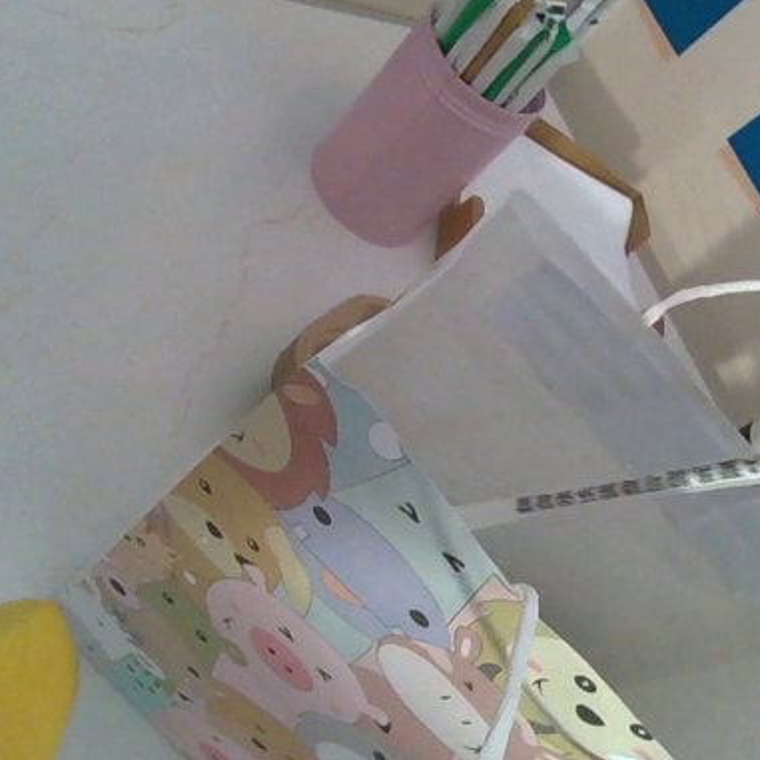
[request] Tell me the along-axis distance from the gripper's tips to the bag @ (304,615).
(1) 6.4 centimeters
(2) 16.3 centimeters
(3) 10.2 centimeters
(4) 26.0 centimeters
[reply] (3) 10.2 centimeters
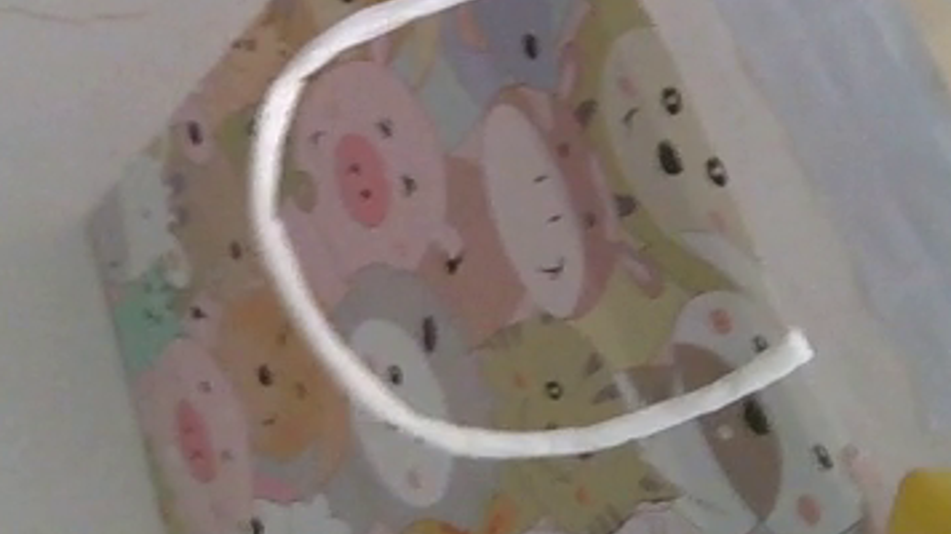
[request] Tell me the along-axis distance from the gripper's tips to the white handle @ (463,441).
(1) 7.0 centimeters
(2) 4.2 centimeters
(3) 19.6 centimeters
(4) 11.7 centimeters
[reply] (1) 7.0 centimeters
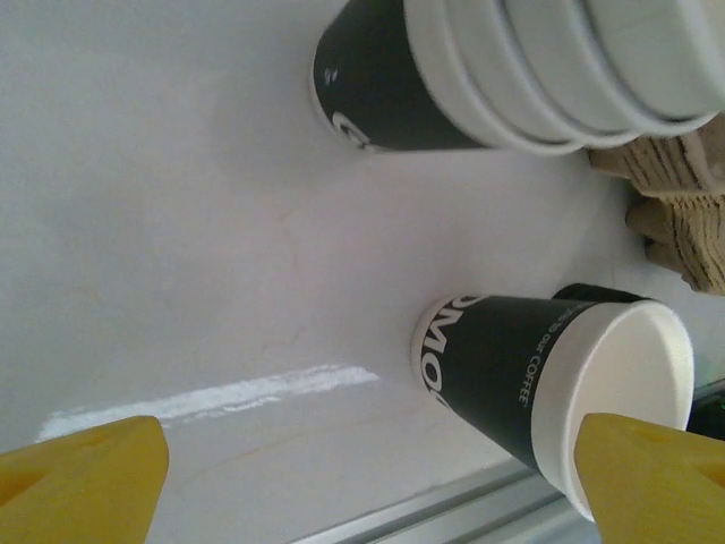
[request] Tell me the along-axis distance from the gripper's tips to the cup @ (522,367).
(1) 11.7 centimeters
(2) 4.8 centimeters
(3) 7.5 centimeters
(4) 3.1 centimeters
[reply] (3) 7.5 centimeters
